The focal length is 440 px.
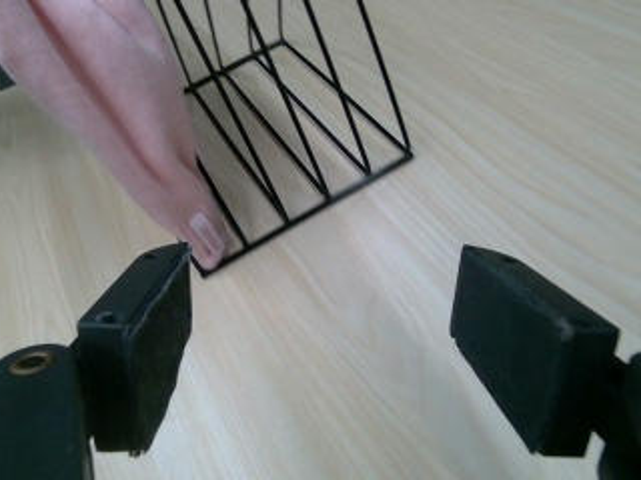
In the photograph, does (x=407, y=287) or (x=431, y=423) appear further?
(x=407, y=287)

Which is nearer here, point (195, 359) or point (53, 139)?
point (195, 359)

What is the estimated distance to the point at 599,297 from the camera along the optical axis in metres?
0.230

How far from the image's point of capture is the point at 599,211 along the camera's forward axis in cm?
25.6

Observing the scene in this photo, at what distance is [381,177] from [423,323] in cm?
10.3

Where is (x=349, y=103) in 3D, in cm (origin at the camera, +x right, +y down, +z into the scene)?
(2.2, -10.5, 33.8)

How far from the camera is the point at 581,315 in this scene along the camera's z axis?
0.241 feet

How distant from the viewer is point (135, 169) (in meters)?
0.206

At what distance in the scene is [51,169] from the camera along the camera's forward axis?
351 mm

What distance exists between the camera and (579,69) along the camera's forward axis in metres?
0.316

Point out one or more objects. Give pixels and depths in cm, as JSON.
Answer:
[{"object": "cloth", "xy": [117, 99], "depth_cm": 19.2}]

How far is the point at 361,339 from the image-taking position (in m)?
0.236

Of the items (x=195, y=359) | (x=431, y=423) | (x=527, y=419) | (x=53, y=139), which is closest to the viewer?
(x=527, y=419)

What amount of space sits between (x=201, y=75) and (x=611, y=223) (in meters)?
0.328

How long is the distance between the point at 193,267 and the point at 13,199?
0.190 metres

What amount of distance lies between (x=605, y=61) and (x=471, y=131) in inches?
4.22

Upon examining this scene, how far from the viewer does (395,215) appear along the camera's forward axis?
276mm

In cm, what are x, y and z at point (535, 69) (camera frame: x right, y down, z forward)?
(15.2, -12.2, 32.3)
